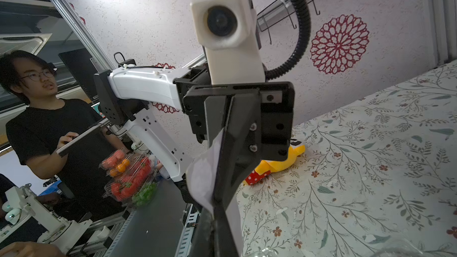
### Give the horizontal offset in the image from the fingertips to the yellow duck toy located at (268, 166). Measure in mm.
Right 151 millimeters.

### how far ahead of the gripper tips is the yellow duck toy located at (268, 166) along its axis
Measure in mm.
309 millimeters.

